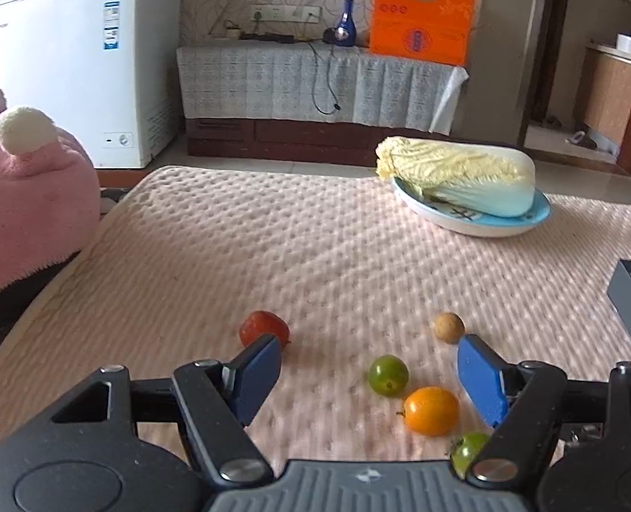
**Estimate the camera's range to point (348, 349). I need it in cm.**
Estimated at 30.9 cm.

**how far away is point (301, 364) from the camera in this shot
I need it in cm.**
The camera is 29.4 cm from point (301, 364).

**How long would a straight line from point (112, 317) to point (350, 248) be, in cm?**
23.4 cm

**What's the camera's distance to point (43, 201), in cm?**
Maybe 31.1 cm.

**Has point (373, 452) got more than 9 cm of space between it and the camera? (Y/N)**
Y

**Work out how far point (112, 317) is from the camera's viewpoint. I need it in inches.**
The depth is 12.6 in.

